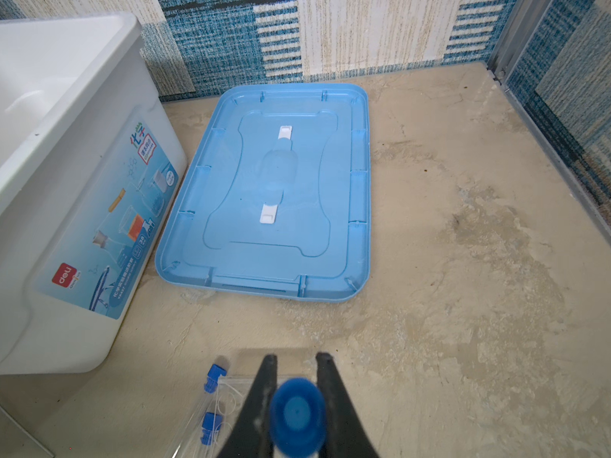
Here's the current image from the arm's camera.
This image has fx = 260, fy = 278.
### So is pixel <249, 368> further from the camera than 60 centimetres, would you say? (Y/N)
N

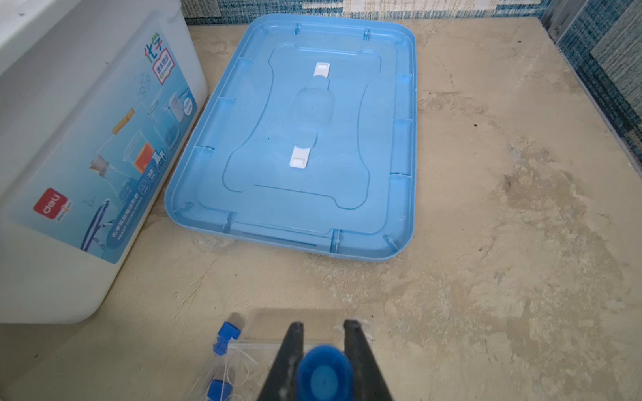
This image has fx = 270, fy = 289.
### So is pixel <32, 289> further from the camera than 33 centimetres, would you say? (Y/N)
N

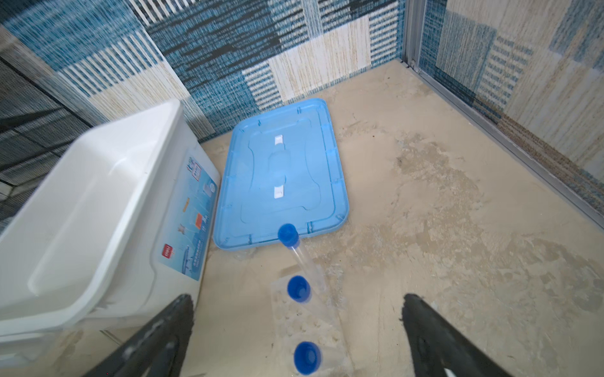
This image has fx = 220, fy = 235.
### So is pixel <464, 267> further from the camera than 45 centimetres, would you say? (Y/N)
N

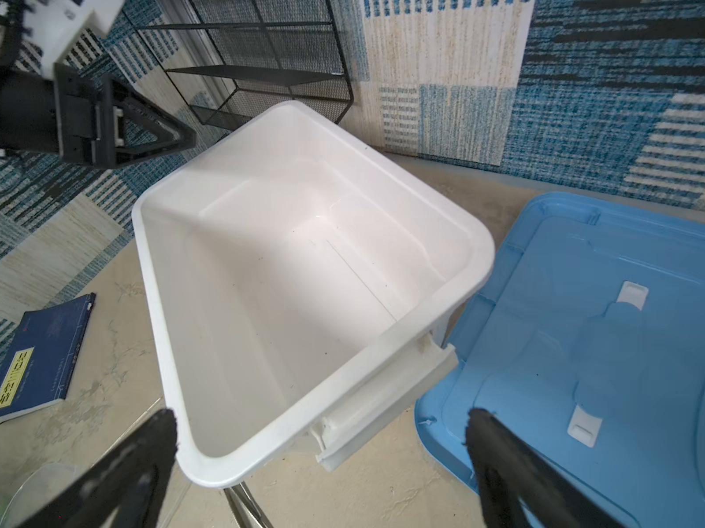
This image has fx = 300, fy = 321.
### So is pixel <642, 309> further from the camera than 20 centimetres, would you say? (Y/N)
Y

